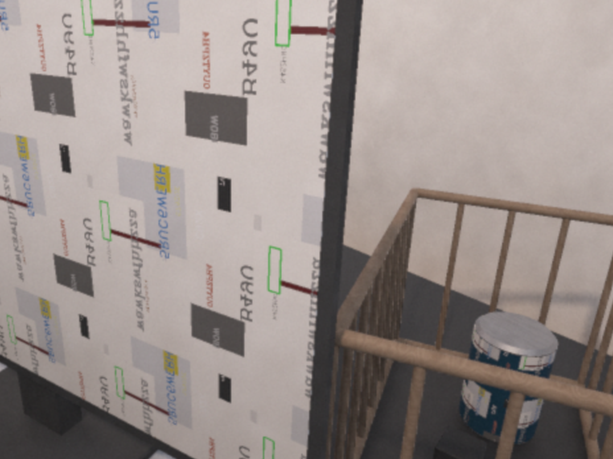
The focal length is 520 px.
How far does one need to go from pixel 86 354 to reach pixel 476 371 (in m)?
0.288

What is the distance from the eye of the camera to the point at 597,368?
1.797 ft

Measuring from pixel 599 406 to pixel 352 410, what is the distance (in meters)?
0.211

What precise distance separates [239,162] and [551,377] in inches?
19.84

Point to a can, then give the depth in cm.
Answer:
[509,351], 49.1 cm

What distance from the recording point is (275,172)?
26.8 cm

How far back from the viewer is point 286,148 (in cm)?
26.1

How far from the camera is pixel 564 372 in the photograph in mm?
646

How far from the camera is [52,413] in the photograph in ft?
1.564

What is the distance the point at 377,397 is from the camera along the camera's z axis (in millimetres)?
562

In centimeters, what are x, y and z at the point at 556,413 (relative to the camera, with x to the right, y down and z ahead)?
(26.4, 19.5, 57.8)

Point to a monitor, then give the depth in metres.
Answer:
(114,189), 0.329 metres

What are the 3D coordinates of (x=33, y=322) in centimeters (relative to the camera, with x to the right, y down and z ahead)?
(-22.9, 7.8, 42.5)

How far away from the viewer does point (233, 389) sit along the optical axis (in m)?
0.335

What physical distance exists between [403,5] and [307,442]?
728mm

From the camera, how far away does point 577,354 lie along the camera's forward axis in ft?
2.246

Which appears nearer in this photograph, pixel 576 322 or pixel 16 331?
pixel 16 331
